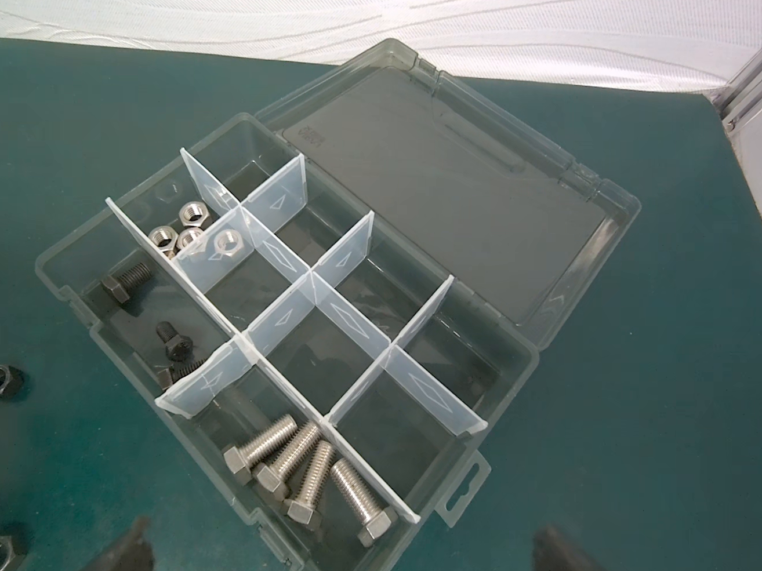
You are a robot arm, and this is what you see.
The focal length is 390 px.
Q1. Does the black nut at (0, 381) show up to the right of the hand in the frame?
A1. nope

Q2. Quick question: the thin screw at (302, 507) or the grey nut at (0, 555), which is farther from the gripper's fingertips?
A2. the grey nut

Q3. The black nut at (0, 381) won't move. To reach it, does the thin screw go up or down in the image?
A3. up

